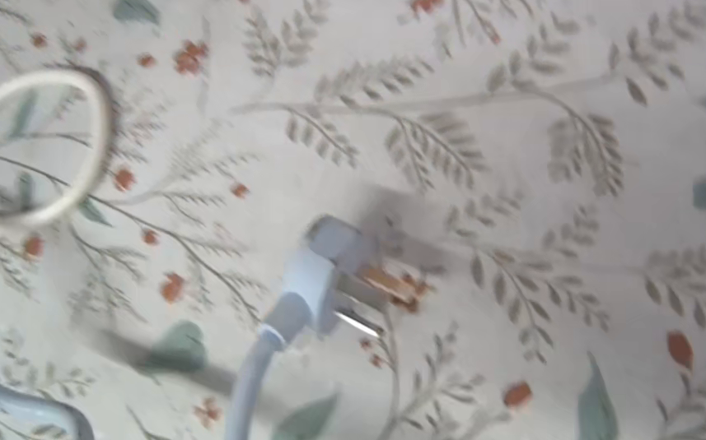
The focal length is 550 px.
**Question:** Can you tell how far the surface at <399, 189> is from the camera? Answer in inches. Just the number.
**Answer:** 8.5

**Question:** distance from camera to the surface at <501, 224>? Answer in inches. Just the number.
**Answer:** 8.1

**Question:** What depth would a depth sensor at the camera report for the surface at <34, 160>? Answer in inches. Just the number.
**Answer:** 10.2

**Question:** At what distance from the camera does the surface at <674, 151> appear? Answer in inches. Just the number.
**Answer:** 7.8

